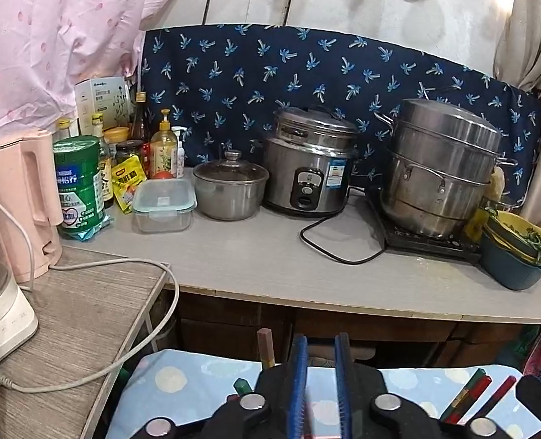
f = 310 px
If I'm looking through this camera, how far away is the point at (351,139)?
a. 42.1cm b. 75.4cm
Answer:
b. 75.4cm
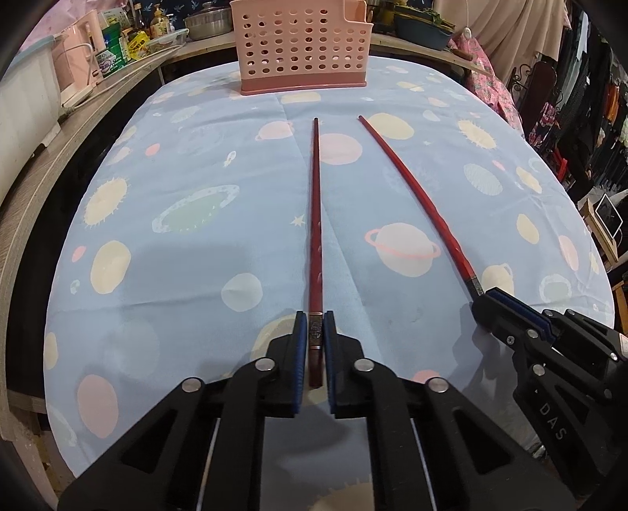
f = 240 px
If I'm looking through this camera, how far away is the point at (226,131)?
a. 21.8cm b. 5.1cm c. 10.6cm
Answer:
a. 21.8cm
